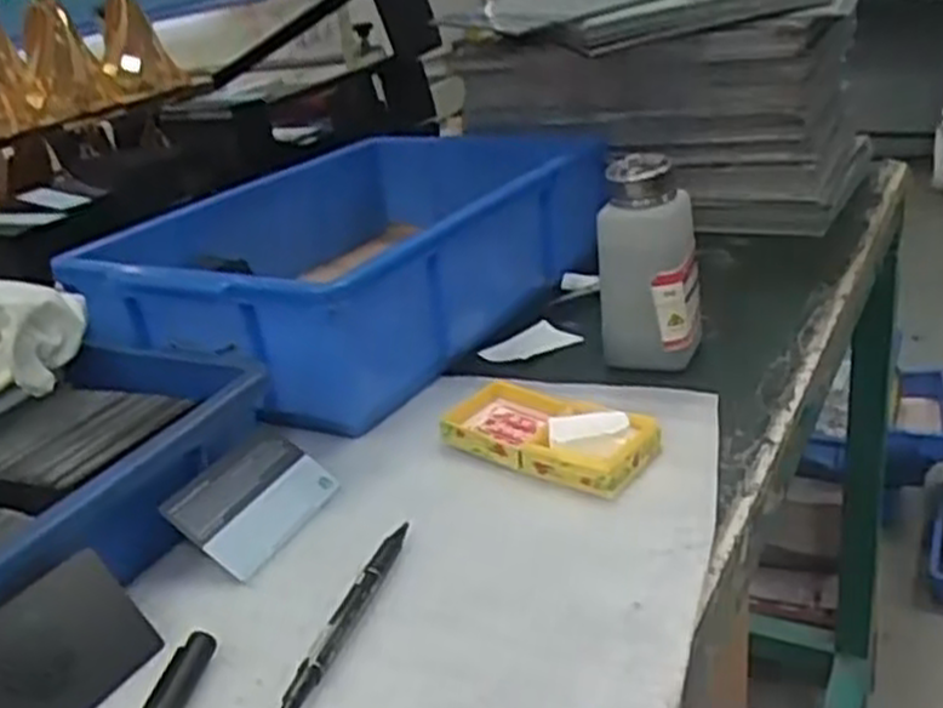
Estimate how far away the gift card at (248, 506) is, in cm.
47.4
